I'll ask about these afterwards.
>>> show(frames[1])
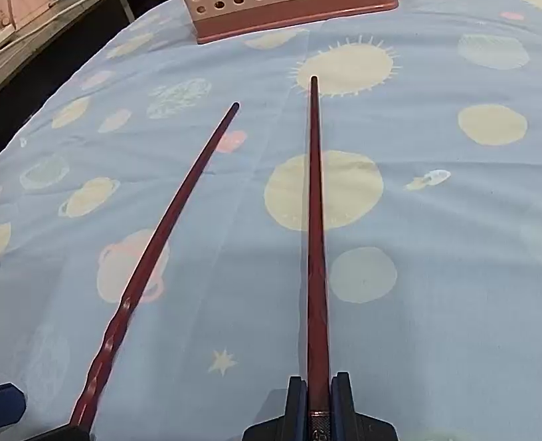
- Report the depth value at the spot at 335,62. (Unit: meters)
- 0.257m
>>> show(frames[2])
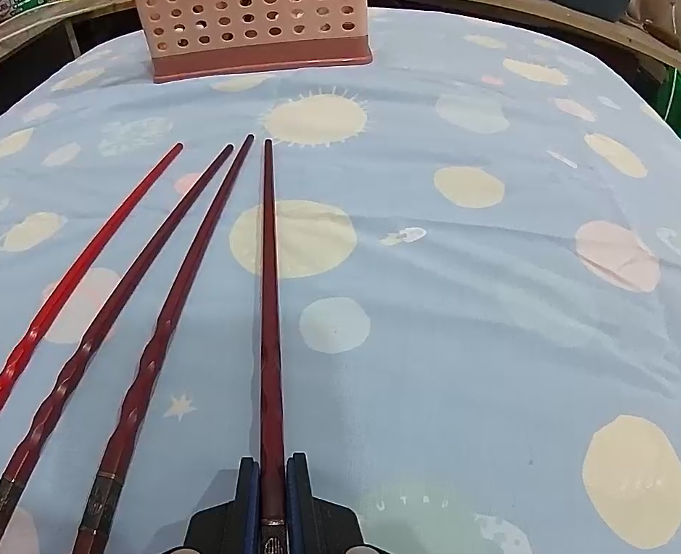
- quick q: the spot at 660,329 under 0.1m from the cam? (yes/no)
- no
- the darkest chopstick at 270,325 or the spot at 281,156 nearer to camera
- the darkest chopstick at 270,325
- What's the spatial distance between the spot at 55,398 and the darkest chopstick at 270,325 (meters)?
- 0.084m
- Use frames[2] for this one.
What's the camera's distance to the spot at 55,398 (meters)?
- 0.133m
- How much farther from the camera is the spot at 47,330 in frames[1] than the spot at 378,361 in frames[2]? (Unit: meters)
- 0.031m
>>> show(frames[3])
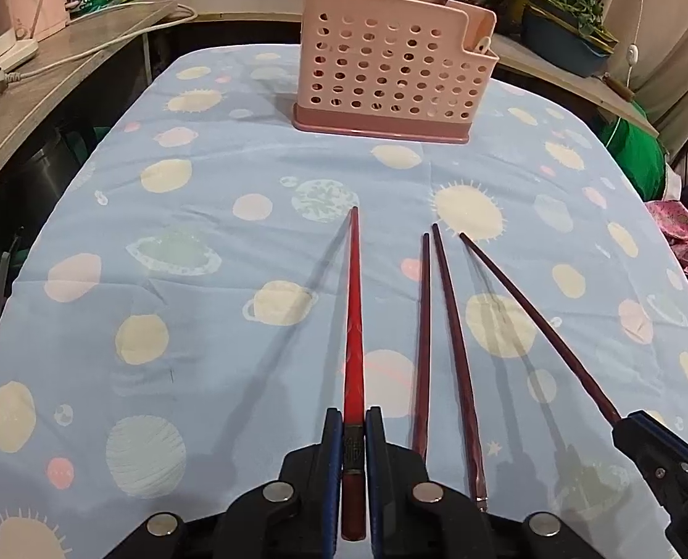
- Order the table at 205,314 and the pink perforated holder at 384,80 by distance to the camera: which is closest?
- the table
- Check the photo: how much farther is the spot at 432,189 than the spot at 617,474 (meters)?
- 0.132m
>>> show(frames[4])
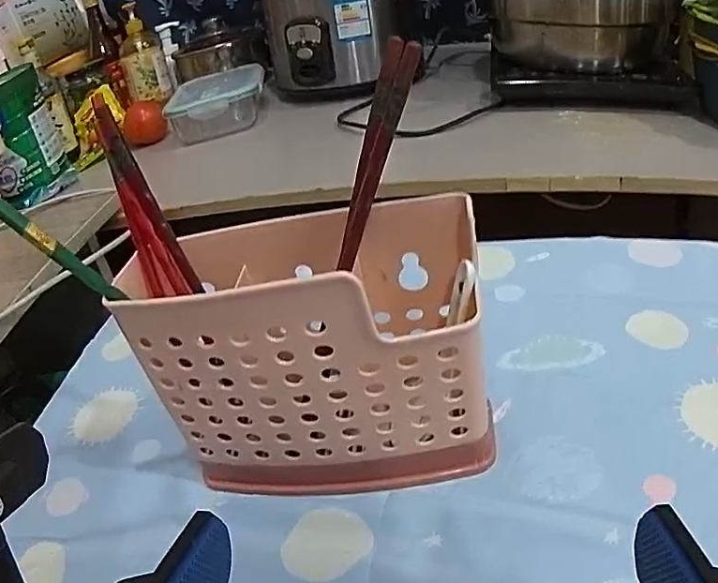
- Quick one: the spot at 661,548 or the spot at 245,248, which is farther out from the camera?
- the spot at 245,248
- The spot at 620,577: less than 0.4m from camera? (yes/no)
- yes
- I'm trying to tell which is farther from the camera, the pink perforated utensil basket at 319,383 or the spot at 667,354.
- the spot at 667,354
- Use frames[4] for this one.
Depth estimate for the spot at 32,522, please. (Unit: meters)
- 0.350m
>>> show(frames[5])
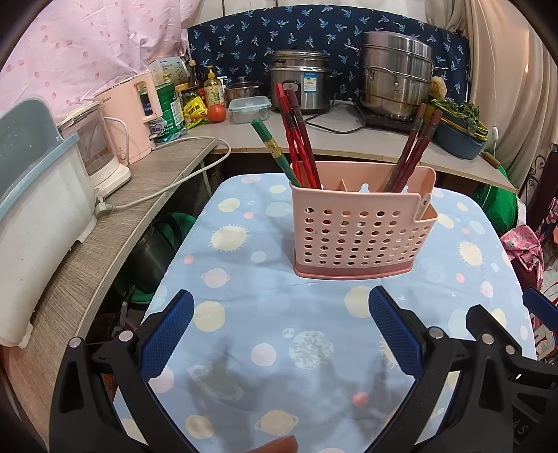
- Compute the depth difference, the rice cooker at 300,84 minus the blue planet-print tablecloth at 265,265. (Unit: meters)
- 0.324m
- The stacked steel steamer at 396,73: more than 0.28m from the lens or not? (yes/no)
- yes
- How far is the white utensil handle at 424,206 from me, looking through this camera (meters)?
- 0.236m
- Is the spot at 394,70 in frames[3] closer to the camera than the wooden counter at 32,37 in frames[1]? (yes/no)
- yes
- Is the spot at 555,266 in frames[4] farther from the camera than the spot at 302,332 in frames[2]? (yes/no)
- yes
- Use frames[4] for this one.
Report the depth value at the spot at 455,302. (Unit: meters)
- 0.297m
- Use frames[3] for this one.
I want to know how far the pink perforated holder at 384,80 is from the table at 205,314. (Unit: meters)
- 0.256m
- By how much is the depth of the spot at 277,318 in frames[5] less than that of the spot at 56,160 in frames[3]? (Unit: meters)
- 0.182m
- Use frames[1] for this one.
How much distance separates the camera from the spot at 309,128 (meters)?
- 0.213m
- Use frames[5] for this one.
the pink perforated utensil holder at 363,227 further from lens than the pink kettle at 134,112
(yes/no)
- no
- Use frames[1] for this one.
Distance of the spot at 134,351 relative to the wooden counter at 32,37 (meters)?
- 0.500m
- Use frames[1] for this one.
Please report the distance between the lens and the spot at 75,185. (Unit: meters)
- 0.256m
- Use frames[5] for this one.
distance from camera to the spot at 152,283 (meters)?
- 0.491m
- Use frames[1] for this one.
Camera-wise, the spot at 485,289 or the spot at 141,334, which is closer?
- the spot at 485,289
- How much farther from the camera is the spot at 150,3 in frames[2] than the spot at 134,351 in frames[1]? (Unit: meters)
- 0.143m
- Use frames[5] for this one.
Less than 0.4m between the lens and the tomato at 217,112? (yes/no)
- no
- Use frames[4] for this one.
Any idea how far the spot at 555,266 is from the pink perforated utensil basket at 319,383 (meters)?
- 0.270m
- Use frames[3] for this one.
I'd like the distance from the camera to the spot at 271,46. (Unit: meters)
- 0.500m
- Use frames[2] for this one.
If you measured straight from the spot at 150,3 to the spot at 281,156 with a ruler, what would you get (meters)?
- 0.210m
